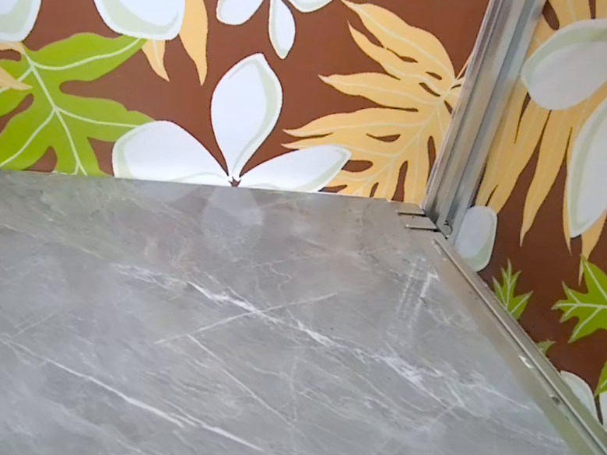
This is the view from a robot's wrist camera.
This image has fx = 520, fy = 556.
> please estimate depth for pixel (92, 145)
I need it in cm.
47.7 cm.
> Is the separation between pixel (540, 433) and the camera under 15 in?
Yes.
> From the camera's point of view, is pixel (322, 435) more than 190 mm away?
Yes.
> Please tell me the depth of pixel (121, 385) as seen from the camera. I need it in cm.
25.8 cm.
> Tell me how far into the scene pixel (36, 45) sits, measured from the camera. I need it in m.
0.432 m.
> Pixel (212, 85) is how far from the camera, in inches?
18.9 in.
